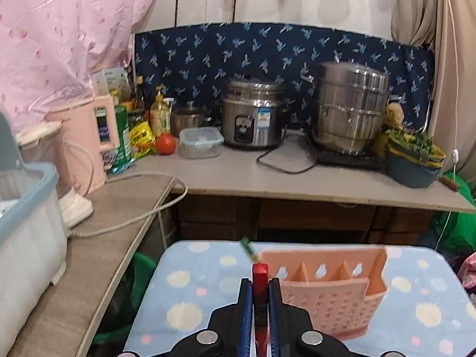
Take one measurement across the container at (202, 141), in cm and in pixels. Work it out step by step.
Actual size ≈ 15.0 cm
Edge pixels: (179, 142), (223, 142)
Size in pixels = 223 − 179 = 44 px
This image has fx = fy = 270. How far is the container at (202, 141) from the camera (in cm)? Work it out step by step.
Depth = focal length × actual size ÷ size in pixels = 270 × 15.0 ÷ 44 = 92.0 cm
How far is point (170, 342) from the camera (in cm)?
37.1
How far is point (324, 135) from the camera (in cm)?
91.5
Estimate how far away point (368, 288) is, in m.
0.384
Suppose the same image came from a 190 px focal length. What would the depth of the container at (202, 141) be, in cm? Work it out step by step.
Depth = focal length × actual size ÷ size in pixels = 190 × 15.0 ÷ 44 = 64.8 cm
